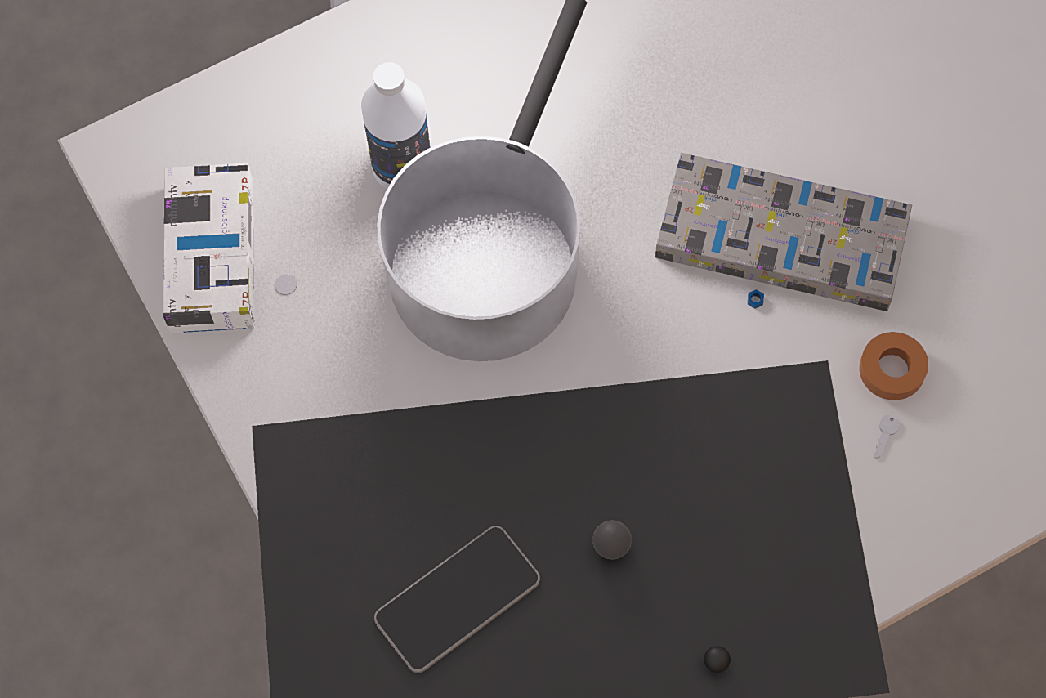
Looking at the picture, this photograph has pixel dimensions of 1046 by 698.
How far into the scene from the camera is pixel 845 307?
83.28 inches

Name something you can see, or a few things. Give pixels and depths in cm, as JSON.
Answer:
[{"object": "box", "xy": [208, 248], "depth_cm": 210.3}]

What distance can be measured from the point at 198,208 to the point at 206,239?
3.8cm

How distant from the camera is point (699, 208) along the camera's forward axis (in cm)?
212.6

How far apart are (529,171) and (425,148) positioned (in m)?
0.112

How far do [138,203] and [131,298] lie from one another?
998mm

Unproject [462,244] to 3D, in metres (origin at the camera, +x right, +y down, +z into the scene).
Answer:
(-0.062, -0.108, 2.145)

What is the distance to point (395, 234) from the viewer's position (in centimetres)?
212.4

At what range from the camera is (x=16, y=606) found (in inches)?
116.86

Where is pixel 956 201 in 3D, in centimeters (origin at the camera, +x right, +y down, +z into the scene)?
(45.3, -15.4, 215.9)

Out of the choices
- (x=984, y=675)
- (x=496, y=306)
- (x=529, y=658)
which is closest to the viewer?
(x=529, y=658)

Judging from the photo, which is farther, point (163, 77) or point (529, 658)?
point (163, 77)

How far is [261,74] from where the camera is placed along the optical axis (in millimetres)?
2231

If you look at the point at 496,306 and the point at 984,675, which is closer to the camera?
the point at 496,306

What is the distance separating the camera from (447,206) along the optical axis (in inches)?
85.14

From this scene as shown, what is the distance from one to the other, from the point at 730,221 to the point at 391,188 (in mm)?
353

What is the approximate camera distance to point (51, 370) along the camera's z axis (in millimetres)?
3108

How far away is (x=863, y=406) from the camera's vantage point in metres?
2.074
